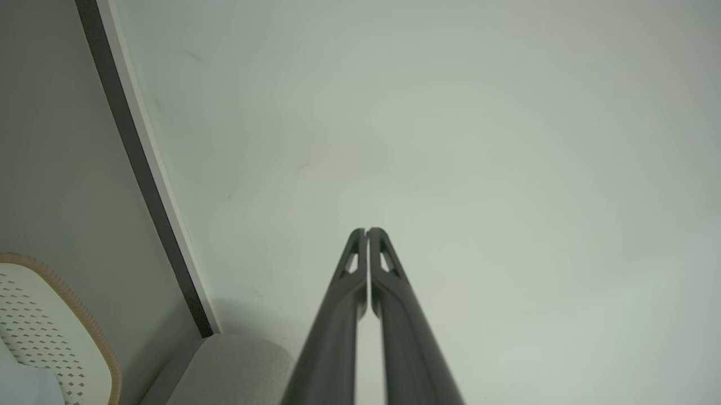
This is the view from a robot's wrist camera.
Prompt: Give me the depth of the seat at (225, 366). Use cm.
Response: 62.6 cm

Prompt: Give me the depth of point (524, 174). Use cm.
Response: 57.9 cm

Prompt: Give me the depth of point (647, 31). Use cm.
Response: 45.1 cm

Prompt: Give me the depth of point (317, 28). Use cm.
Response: 46.4 cm

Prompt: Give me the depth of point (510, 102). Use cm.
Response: 51.4 cm

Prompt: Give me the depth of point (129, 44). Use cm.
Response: 47.5 cm

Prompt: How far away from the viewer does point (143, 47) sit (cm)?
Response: 47.8 cm

